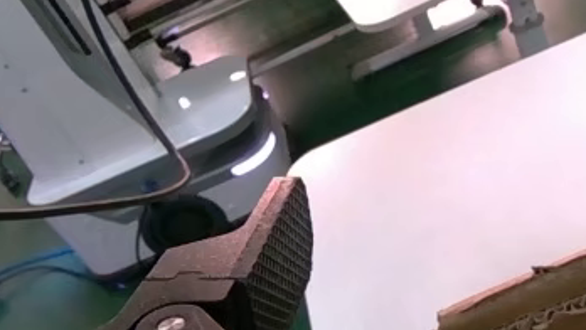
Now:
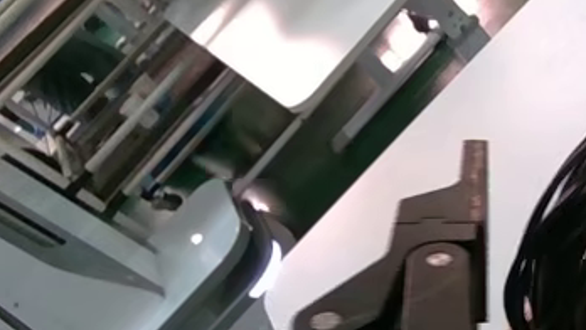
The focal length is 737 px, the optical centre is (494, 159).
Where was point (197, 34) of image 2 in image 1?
out of view
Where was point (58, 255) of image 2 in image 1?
[80, 62]
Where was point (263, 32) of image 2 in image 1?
out of view
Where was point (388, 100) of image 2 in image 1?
[419, 51]
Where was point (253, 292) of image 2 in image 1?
[235, 169]
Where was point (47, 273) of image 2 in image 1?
[64, 75]
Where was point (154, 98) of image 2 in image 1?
out of view
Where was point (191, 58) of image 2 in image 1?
out of view
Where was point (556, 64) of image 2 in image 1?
out of view
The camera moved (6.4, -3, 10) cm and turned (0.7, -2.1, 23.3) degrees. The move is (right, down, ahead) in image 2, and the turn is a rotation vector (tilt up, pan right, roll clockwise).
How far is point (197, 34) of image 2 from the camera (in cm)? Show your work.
Same point in image 1: out of view, so can't triangulate
Depth by eye ≈ 162.4 cm
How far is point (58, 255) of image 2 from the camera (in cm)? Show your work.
Same point in image 1: (80, 62)
Lens distortion: small
With the camera's turn undone = (80, 62) rotated by (-0.7, 2.1, -23.3) degrees = (112, 235)
Parallax in x = 112 - 58 = 54 px
Pixels from centre = 112 - 494 = -382 px
Depth = (focal length × move right - pixels from centre × move ahead) / parallax = (737 × 6.4 - (-382) × 10) / 54 = (4716.8 - (-3820)) / 54 = 8536.8 / 54 = 158.1 cm
